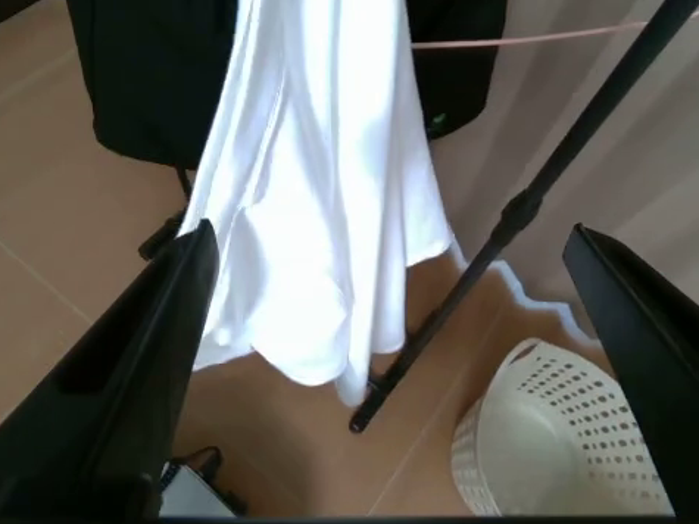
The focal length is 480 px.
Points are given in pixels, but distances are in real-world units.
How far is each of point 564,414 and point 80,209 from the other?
1.413 m

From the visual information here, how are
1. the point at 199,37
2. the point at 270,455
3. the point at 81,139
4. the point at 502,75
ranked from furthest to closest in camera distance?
1. the point at 81,139
2. the point at 270,455
3. the point at 502,75
4. the point at 199,37

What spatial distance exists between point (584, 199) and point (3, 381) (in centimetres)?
140.8

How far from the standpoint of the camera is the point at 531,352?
95.2cm

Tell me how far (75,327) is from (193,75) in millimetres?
937

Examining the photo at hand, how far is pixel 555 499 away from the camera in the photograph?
1.118 meters

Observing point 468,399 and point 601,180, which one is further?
point 468,399

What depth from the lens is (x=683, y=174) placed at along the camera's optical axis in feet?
2.621

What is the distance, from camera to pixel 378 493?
1126mm

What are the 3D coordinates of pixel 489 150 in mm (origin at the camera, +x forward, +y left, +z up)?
(1102, -328, 261)

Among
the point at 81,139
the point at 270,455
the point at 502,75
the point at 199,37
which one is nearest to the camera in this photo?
the point at 199,37

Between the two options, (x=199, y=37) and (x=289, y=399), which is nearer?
(x=199, y=37)

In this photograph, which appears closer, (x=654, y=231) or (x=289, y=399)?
(x=654, y=231)

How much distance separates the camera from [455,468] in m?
1.102

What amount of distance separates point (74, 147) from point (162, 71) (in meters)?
1.124

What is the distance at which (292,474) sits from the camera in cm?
112.4

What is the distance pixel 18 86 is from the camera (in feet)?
5.001

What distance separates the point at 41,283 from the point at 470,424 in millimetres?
1130

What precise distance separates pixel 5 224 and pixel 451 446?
1.333 meters

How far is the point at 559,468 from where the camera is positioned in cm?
115.5

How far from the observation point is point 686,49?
0.677m

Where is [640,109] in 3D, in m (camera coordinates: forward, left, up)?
(0.793, -0.498, 0.260)

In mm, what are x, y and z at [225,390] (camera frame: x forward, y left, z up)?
(1199, 309, -322)
